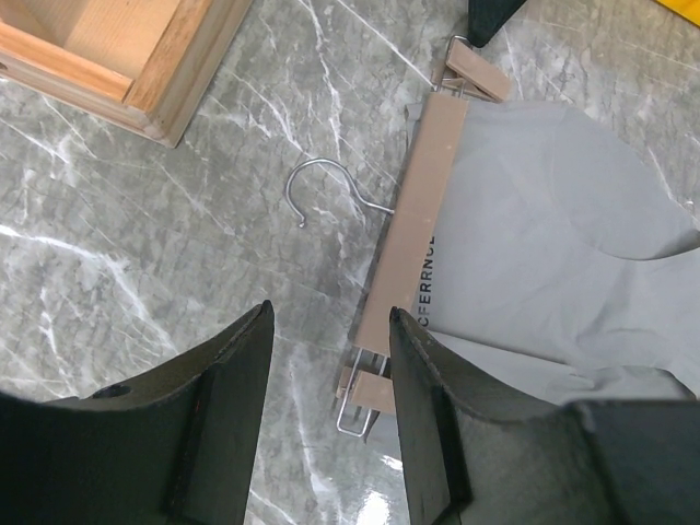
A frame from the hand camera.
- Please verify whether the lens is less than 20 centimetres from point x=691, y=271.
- no
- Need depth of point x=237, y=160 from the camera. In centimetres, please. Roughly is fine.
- 29 centimetres
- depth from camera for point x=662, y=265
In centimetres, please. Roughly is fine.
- 32 centimetres
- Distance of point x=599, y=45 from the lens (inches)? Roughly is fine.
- 13 inches
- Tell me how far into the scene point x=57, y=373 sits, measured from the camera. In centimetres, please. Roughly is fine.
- 26 centimetres
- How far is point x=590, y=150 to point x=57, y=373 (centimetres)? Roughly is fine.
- 40 centimetres
